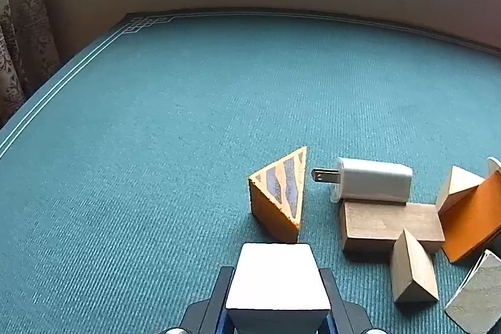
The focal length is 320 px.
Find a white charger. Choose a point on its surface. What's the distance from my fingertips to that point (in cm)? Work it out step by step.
Where the fingertips would meet: pixel (273, 276), depth ≈ 13.1 cm
White charger: pixel (357, 178), depth ≈ 17.4 cm
Ahead = object depth − fingertip depth = 17.4 − 13.1 = 4.3 cm
Right of the fingertips ≈ 4.7 cm
Down from the fingertips ≈ -4.3 cm
Distance = √(ahead² + right² + down²) = √(4.3² + 4.7² + (-4.3)²) = 7.7 cm
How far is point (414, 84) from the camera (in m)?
0.30
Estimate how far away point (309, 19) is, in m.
0.41
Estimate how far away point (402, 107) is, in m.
0.27
